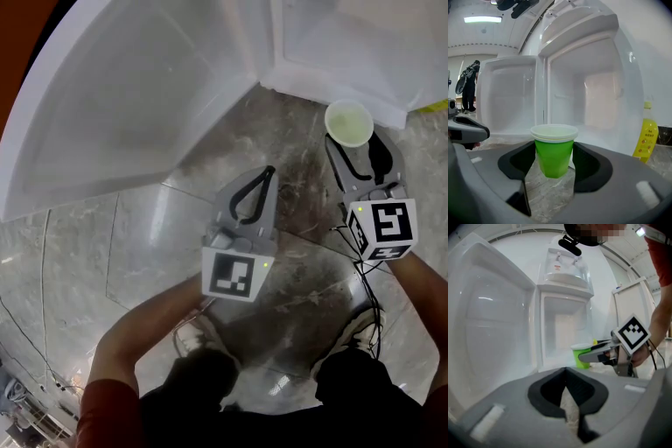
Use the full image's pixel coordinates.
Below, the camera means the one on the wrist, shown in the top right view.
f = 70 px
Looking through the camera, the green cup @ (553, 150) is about 7.6 cm away.
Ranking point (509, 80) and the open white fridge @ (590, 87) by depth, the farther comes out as the open white fridge @ (590, 87).
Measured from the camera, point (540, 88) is 23.4 cm away.
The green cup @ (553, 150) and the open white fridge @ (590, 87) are 31.2 cm apart.
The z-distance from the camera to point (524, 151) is 6.3 cm.
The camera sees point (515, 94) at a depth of 23.3 cm.
